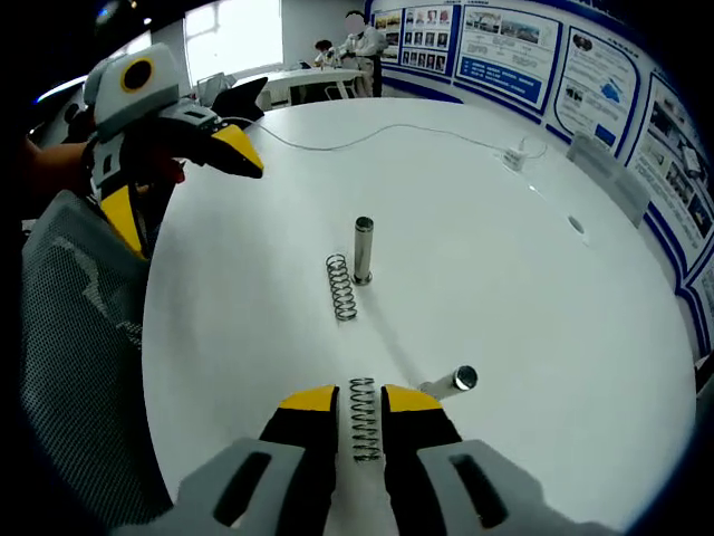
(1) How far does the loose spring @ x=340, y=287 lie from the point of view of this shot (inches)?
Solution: About 7.0 inches
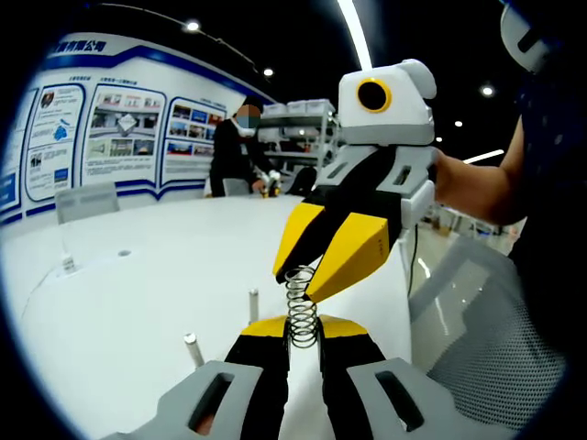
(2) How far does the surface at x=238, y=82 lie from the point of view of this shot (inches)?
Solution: About 93.0 inches
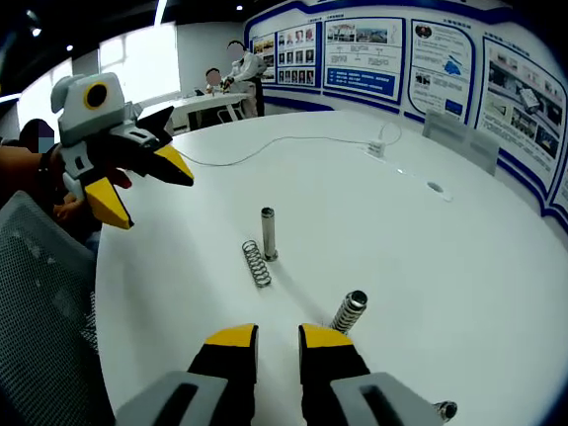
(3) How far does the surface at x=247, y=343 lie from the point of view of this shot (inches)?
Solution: About 3.1 inches
